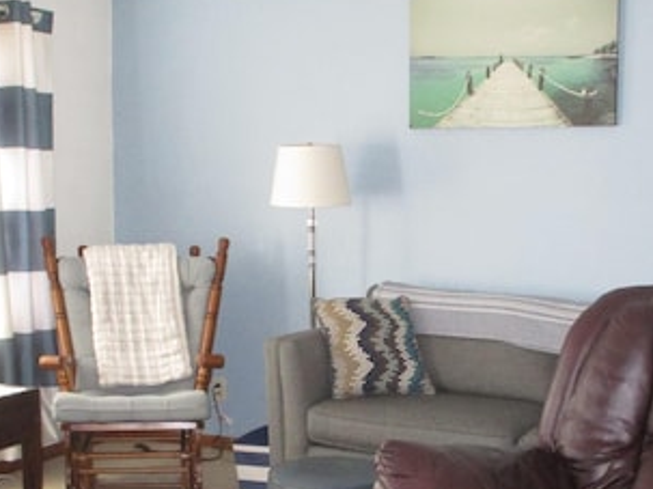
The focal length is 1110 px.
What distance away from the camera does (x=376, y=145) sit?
197 inches

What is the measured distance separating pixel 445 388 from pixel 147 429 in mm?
1220

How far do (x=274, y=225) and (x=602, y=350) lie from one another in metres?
2.51

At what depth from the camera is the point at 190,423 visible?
4.34 m

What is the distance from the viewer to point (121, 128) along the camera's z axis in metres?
5.57

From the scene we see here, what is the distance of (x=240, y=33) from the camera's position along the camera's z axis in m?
5.27

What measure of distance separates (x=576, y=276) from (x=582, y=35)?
983 millimetres

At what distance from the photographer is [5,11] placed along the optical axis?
4.78 m

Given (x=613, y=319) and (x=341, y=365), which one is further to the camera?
(x=341, y=365)

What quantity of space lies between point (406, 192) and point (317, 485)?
1767 millimetres

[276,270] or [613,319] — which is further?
[276,270]

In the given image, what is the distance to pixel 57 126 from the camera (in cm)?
523

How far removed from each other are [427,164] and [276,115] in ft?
2.59

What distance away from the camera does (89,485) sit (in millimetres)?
4325

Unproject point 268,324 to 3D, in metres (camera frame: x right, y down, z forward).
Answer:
(-0.28, 0.38, 5.27)

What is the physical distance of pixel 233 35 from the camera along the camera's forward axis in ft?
17.3

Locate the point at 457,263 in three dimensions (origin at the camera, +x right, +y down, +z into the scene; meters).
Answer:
(0.58, 0.09, 4.84)

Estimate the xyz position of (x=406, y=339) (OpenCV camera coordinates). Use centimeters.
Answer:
(33, 39, 449)

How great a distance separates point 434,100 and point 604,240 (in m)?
0.95

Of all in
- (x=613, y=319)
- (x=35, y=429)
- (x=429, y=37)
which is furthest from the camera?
(x=429, y=37)

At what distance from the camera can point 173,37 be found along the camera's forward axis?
17.8 ft

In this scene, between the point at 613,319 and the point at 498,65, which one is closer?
the point at 613,319

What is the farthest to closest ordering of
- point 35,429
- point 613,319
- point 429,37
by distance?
point 429,37, point 35,429, point 613,319
